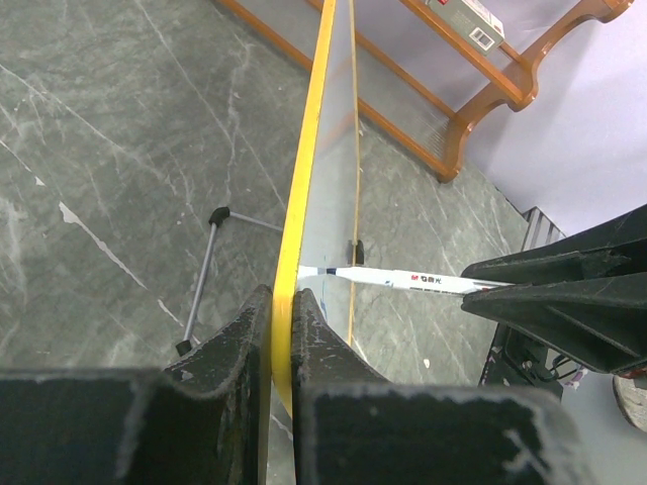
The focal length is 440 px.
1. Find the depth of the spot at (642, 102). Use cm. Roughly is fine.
67 cm
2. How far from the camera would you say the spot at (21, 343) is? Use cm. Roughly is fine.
29 cm
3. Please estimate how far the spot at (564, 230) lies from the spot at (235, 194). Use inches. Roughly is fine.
27 in
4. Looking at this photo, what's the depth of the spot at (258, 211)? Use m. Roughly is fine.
0.46 m
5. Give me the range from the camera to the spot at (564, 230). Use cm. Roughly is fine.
85 cm
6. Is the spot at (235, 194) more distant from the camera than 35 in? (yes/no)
No
